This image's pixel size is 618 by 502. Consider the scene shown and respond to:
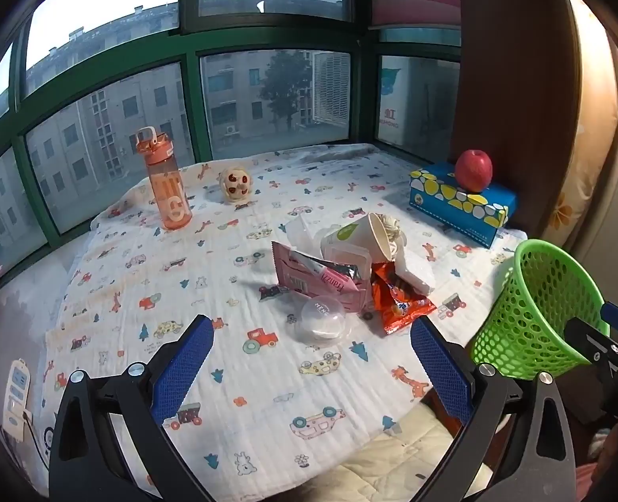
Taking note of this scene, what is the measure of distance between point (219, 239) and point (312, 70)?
2.208ft

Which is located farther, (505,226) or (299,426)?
(505,226)

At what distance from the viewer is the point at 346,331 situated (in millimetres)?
293

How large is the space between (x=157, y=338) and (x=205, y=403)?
0.128 metres

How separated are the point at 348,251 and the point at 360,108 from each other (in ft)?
2.564

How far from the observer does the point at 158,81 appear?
46.6 centimetres

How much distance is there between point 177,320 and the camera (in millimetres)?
311

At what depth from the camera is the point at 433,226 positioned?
18.18 inches

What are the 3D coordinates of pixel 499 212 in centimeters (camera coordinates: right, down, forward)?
(33.9, -6.7, 33.6)

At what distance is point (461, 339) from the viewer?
258 millimetres

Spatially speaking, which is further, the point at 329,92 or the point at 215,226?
the point at 329,92

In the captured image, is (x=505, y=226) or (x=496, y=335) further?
(x=505, y=226)

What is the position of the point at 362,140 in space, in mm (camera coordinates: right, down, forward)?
(216, -453, 915)

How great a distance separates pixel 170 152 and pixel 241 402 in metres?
0.459

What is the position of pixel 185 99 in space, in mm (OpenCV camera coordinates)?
(-355, -434, 537)

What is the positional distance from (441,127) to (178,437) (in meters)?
1.495

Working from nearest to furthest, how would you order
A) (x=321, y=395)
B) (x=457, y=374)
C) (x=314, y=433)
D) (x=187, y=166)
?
(x=457, y=374)
(x=314, y=433)
(x=321, y=395)
(x=187, y=166)

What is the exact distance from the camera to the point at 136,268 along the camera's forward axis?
0.398 m

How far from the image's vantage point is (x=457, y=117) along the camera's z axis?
46.0 cm

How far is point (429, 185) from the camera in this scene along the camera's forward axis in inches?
17.80

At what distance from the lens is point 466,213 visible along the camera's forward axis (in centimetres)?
40.3

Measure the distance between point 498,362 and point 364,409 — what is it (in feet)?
0.917

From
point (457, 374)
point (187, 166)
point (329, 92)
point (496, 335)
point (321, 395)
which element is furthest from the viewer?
point (329, 92)
